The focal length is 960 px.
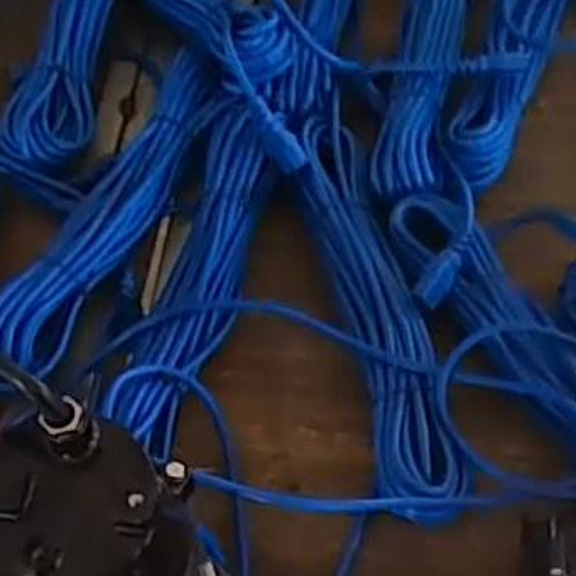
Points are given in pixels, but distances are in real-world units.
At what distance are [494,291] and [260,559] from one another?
260 millimetres

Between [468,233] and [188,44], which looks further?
[188,44]

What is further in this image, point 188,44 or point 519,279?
point 188,44

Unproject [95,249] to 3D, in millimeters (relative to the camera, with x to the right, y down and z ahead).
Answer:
(-150, -29, 757)

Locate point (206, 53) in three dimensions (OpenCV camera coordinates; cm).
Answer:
(-6.9, -19.6, 84.9)

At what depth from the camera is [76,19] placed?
2.999 feet

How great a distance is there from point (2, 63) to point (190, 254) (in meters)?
0.331

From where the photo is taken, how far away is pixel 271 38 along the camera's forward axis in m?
0.807

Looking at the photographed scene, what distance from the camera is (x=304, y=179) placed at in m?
0.785

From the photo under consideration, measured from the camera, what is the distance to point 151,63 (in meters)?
0.952

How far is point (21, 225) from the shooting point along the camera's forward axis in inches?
33.85

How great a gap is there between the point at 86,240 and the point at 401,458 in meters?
0.298

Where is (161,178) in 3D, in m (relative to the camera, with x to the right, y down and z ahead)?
(-0.104, -0.088, 0.809)

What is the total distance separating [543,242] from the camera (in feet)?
2.500

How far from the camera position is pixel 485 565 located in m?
0.612

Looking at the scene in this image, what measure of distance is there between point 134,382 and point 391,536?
0.672 feet

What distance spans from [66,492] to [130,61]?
0.633 metres

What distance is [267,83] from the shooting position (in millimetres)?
827

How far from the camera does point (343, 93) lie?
847 millimetres

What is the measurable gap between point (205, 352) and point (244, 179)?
15.8cm
